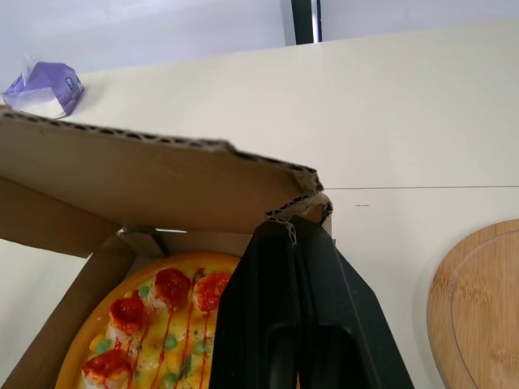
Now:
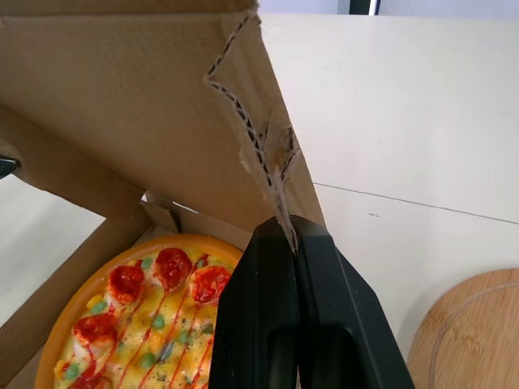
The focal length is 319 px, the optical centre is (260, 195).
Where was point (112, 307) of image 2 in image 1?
[118, 341]
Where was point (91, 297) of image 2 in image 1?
[92, 338]
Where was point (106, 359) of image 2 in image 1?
out of view
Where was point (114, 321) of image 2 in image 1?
[124, 354]
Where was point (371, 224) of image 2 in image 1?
[359, 212]
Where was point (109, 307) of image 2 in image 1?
[114, 342]
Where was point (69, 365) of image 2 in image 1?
out of view
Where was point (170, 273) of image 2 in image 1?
[171, 292]
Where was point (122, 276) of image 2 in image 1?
[122, 308]
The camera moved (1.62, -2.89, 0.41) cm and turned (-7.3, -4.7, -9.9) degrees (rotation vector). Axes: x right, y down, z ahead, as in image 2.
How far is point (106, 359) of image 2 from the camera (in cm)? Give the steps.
In image 1: out of view, so can't triangulate
Depth ~ 21.9 cm
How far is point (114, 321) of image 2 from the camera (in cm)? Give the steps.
In image 1: (124, 354)
Lens distortion: small
Without the rotation = (124, 354) rotated by (7.3, 4.7, 9.9) degrees = (140, 281)
Shift in y = 281 - 321 = -40 px
Pixels from centre = 281 - 195 = 86 px
Depth = (focal length * move down - pixels from centre * move ahead) / shift = (319 * (-2.89) - 86 * 0.41) / (-40) = (-921.91 - 35.26) / (-40) = -957.17 / (-40) = 23.9 cm
